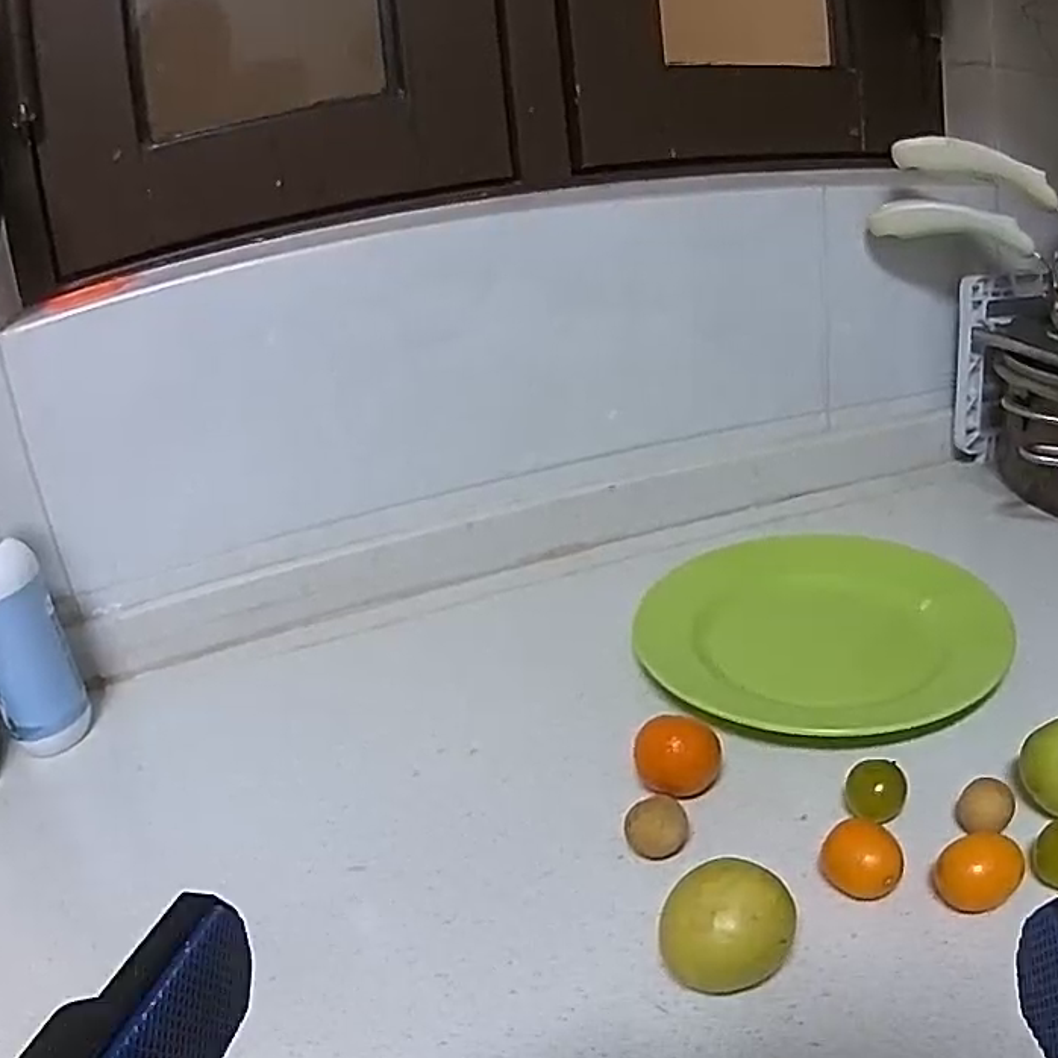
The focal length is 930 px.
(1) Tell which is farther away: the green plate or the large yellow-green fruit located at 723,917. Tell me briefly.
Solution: The green plate sits farther back.
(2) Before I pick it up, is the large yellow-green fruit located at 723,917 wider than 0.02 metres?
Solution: yep
